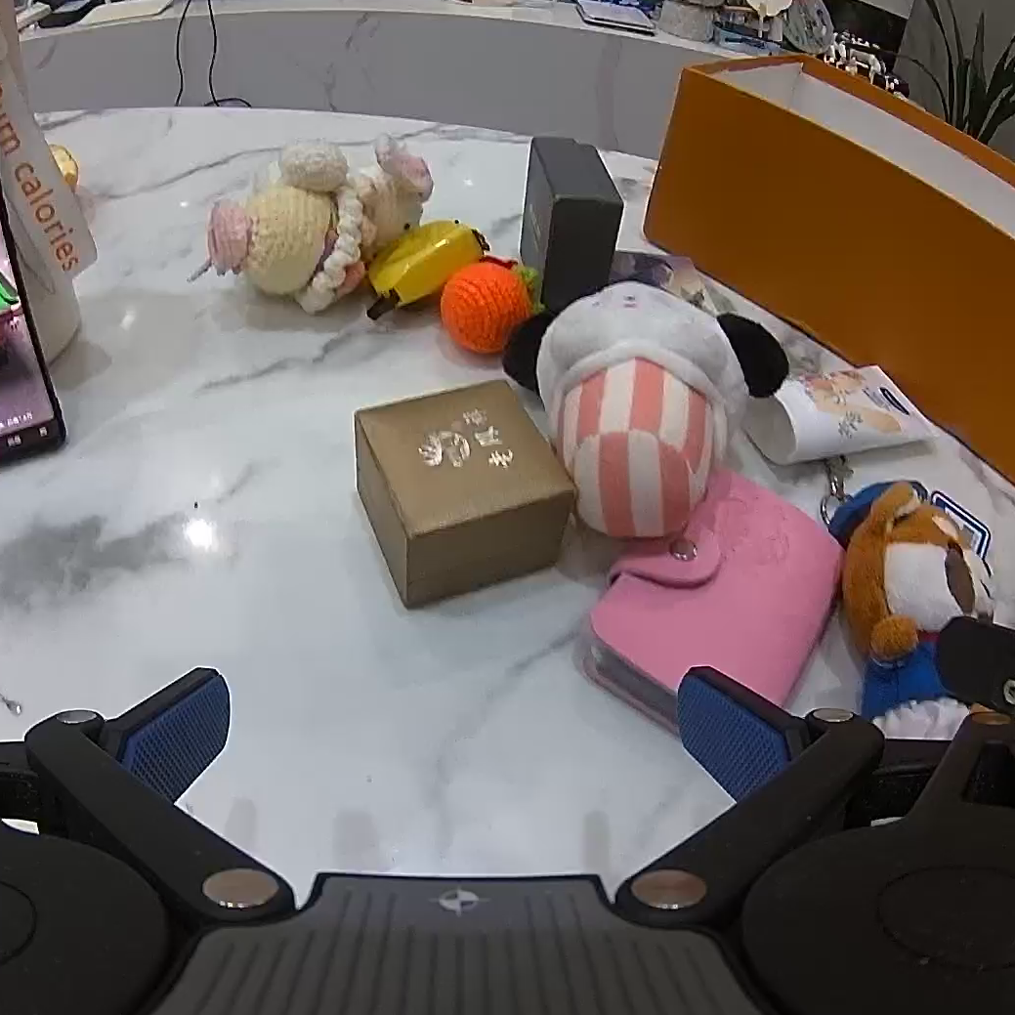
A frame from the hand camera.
Which way the grey box located at [571, 221] moves to reach the wallet located at [735, 596], left or right in the image: right.
In this picture, the wallet located at [735, 596] is positioned, with respect to the orange ball located at [485, 300], to the right.
the on-screen vertical direction for getting the wallet located at [735, 596] to the grey box located at [571, 221] is up
For the wallet located at [735, 596] versus the orange ball located at [485, 300] in the camera frame, the vertical direction is down.
